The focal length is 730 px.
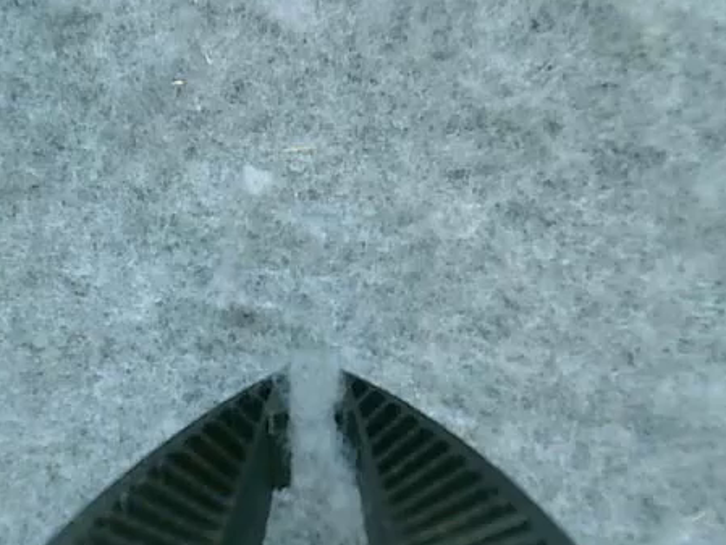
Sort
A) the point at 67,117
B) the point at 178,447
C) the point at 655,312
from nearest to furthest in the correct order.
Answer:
the point at 178,447 < the point at 655,312 < the point at 67,117

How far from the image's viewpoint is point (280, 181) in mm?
138

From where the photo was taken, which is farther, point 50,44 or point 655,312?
point 50,44

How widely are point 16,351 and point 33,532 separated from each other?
3.7 centimetres

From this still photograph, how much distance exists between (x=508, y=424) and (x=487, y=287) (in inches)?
0.96

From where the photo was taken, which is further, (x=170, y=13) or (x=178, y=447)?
(x=170, y=13)

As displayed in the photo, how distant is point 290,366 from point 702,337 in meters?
0.071

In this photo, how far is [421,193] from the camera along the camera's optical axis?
0.133m

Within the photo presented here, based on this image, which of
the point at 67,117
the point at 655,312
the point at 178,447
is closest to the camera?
the point at 178,447

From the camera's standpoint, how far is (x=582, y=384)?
127 mm

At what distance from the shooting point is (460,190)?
5.19 inches

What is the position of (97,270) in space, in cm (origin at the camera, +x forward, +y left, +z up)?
(14.3, 5.3, 0.0)

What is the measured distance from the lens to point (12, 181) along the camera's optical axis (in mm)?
147

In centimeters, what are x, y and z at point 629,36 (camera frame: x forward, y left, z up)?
(12.8, -4.5, 4.0)

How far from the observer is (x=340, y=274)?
0.135m

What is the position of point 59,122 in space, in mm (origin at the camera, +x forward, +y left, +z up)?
(146, 62, 30)

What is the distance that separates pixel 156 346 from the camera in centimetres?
14.1

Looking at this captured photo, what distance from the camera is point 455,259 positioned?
0.132 m

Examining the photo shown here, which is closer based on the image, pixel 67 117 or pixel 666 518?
pixel 666 518

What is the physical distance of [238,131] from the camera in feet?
0.457

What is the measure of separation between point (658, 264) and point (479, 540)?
0.061 m

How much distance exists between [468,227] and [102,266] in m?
0.072
